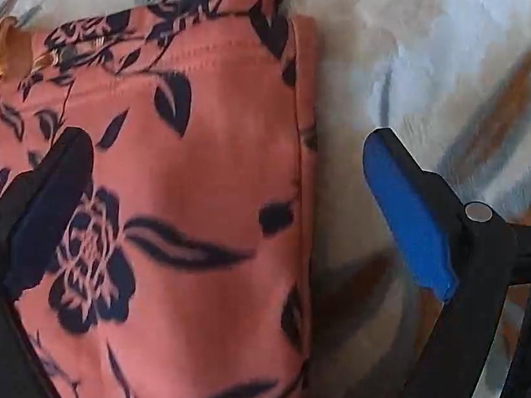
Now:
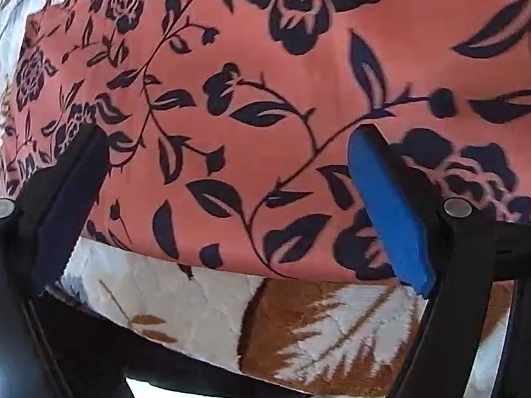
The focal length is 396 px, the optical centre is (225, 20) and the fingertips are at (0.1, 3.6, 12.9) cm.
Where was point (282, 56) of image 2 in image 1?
[57, 326]
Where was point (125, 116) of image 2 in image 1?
out of view
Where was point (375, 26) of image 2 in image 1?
[122, 347]
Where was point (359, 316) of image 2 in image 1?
out of view
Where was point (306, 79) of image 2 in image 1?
[75, 357]
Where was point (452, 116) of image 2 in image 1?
out of view
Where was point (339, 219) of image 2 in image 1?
out of view
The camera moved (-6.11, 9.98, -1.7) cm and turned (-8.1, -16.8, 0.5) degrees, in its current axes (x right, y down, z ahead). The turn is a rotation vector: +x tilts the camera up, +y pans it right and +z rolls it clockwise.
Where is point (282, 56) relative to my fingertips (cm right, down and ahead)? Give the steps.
Same point in image 1: (57, 326)
Lens distortion: too large to triangulate
Depth by eye ≈ 17.8 cm
Right of the camera = (x − centre x) × depth / focal length = (282 − 225) × 17.8 / 396 = 2.6 cm
Down from the camera = (y − centre y) × depth / focal length = (56 − 20) × 17.8 / 396 = 1.6 cm
Offset = (right, down, depth) − fingertips = (2.6, 1.6, 17.8) − (0.1, 3.6, 12.9) = (2.5, -2.0, 4.9) cm
Would the fingertips close on that exact spot? no
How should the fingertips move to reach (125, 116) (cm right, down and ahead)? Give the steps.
Same point in image 1: out of view, so can't triangulate
Depth by eye ≈ 23.4 cm
Right of the camera ≈ -6.2 cm
Down from the camera ≈ 5.9 cm
Offset = (right, down, depth) − fingertips = (-6.2, 5.9, 23.4) − (0.1, 3.6, 12.9) = (-6.3, 2.3, 10.5) cm
Would the fingertips close on that exact spot? no
